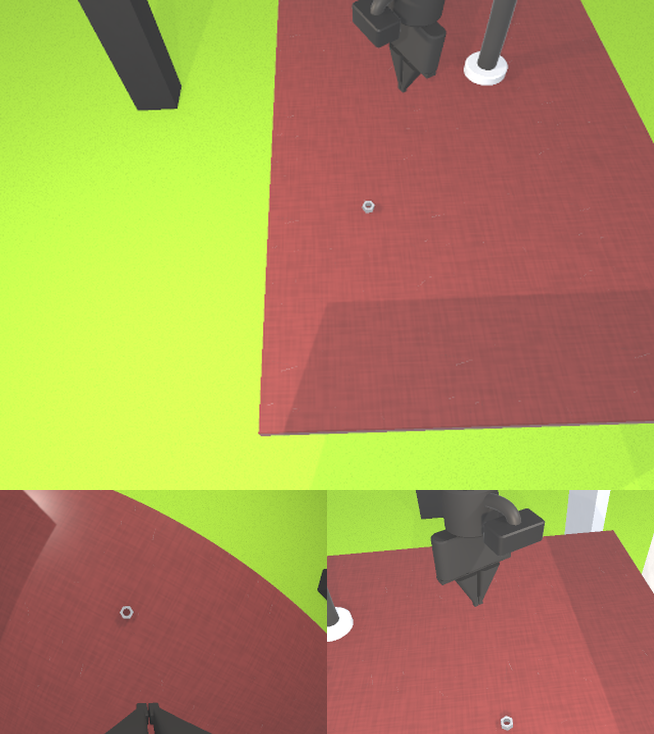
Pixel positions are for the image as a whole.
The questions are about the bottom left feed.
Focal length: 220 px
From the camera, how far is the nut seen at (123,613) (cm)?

35.9cm

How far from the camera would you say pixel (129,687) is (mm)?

365mm

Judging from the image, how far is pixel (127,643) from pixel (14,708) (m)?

0.262m

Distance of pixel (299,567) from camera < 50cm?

no

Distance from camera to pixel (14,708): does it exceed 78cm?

no

